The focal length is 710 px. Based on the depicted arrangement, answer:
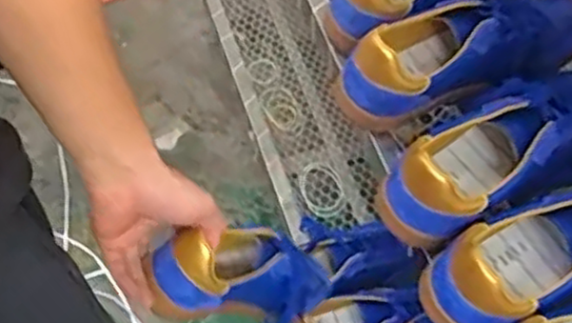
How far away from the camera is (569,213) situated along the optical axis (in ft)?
1.779

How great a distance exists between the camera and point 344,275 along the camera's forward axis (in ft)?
2.895

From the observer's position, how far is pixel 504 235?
1.964 ft

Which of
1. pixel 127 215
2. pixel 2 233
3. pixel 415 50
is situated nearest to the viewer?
pixel 2 233

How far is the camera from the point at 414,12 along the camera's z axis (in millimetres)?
644

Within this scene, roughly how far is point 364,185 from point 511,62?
17.15 inches

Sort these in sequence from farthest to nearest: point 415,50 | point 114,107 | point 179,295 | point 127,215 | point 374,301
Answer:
point 374,301, point 415,50, point 179,295, point 127,215, point 114,107

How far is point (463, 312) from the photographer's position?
52.8 centimetres

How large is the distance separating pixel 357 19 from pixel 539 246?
24.9cm

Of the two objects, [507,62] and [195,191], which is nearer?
[195,191]

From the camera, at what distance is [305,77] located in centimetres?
114.5

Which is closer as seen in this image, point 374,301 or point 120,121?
point 120,121

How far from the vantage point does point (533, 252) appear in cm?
60.1

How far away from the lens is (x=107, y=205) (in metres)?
0.531

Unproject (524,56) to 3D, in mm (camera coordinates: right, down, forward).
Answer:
(203, -89, 635)

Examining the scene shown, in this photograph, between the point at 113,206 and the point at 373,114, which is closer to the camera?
the point at 113,206

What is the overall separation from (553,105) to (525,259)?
12.7 centimetres

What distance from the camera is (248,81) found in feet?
3.697

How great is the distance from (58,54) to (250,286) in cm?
31.4

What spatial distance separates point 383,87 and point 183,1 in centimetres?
85.0

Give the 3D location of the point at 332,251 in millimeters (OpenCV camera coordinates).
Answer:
(57, 113, 903)

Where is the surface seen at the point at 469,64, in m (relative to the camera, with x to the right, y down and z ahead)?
(0.155, -0.082, 0.626)

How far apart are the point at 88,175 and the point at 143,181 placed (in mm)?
40
